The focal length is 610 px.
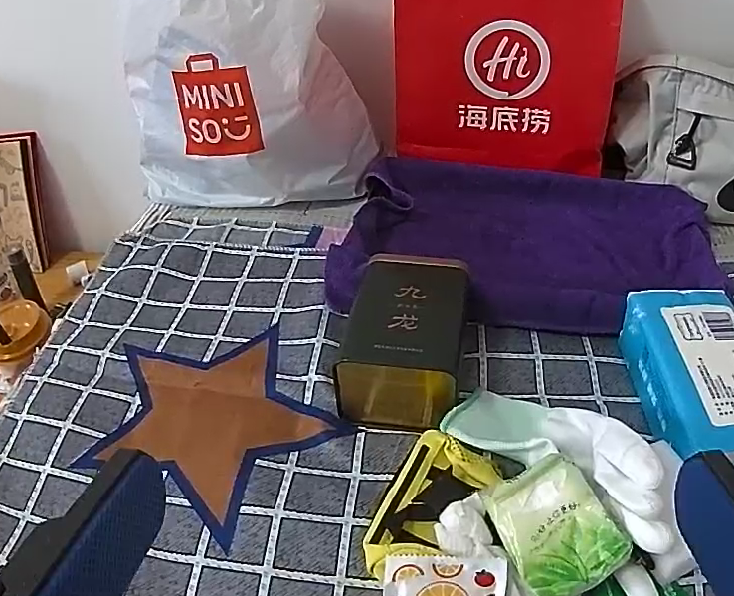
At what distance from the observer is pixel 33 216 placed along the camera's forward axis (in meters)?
0.835

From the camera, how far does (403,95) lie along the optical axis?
1.993 ft

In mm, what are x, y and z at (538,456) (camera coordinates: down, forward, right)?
(98, 357, 104)

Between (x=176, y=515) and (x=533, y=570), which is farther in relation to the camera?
(x=176, y=515)

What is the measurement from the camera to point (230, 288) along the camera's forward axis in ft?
1.761

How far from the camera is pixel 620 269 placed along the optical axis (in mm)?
535

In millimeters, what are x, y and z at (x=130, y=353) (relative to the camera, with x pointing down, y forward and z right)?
(45, 467, -191)

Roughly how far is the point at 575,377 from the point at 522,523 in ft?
0.552

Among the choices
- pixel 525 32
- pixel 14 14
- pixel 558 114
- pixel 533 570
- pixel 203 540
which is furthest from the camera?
pixel 14 14

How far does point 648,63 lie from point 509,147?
0.600 ft

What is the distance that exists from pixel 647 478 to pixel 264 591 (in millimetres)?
219

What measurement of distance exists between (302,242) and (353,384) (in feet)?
0.748

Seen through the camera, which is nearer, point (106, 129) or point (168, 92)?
point (168, 92)

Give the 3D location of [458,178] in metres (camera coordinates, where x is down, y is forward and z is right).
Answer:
(-0.126, 0.633, 0.096)

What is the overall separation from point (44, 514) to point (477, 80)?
539 mm

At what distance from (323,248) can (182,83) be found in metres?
0.210

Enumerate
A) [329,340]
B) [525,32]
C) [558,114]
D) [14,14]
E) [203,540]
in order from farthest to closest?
[14,14]
[558,114]
[525,32]
[329,340]
[203,540]

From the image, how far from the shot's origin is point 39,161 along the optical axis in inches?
32.83

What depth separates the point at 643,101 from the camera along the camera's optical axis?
0.597 metres

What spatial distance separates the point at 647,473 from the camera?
279 millimetres

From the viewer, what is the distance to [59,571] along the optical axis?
0.242 ft

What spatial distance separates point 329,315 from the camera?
0.501 metres
